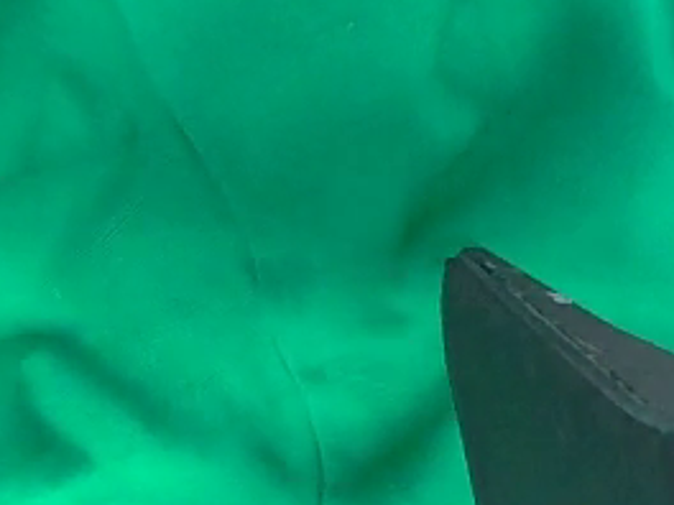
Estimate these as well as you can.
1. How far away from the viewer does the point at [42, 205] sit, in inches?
about 6.8 inches
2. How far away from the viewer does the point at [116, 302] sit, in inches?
about 7.1 inches
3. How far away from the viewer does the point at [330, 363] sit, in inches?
about 7.2 inches
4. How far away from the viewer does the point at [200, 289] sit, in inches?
about 7.1 inches
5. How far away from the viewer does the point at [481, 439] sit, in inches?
about 5.3 inches
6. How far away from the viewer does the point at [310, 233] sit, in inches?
about 6.9 inches
